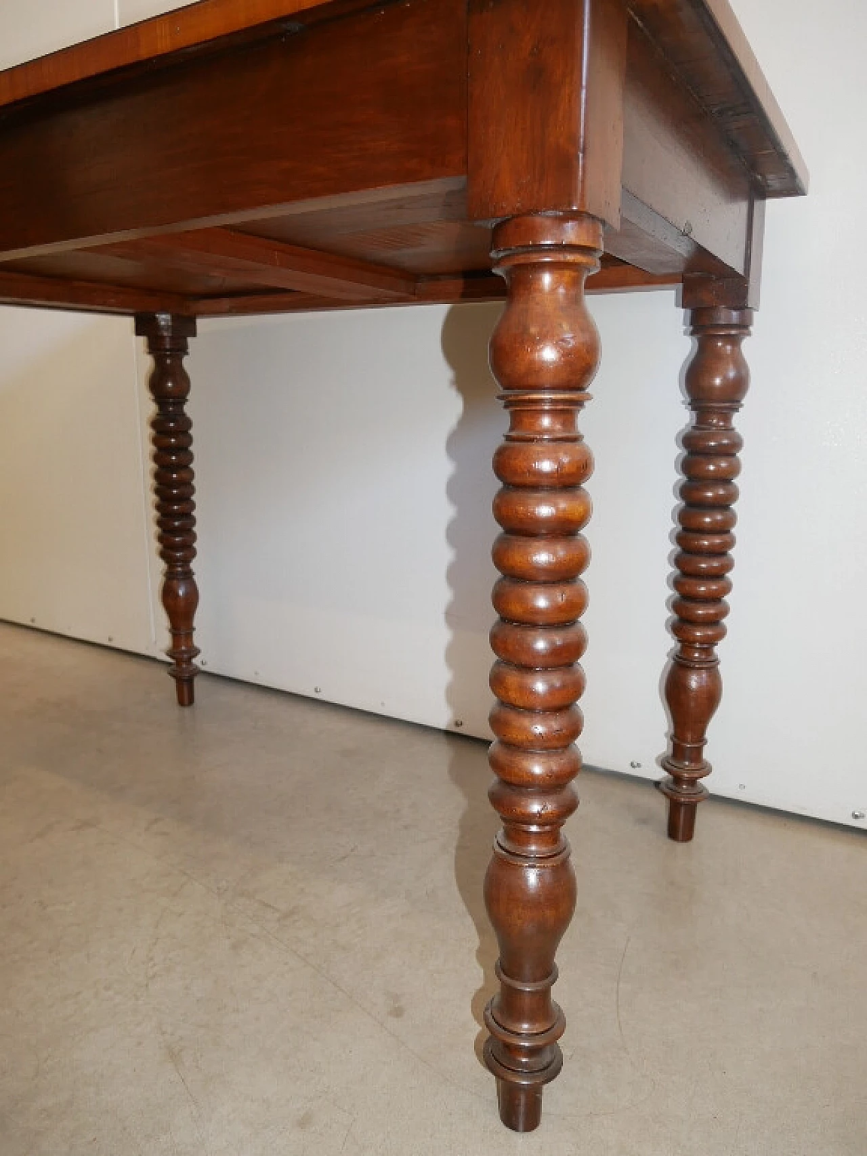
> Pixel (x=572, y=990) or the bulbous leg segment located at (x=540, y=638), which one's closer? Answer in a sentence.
The nearer to the camera, of the bulbous leg segment located at (x=540, y=638) and pixel (x=572, y=990), is the bulbous leg segment located at (x=540, y=638).
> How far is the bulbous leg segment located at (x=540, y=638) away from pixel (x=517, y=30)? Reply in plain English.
Straight-line distance, the bulbous leg segment located at (x=540, y=638) to pixel (x=517, y=30): 36.0 cm.
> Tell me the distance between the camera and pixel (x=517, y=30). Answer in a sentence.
The distance from the camera to pixel (x=517, y=30) comes out to 66.1 cm.
